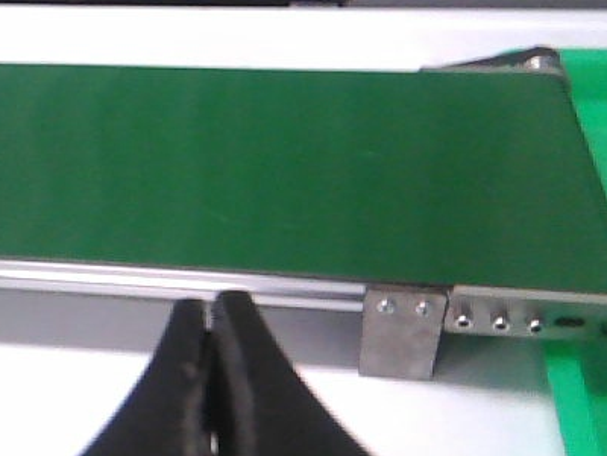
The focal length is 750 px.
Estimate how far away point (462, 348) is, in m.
0.37
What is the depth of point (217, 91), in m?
0.41
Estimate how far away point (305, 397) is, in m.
0.08
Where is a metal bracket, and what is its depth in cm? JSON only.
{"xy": [401, 313], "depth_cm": 32.2}
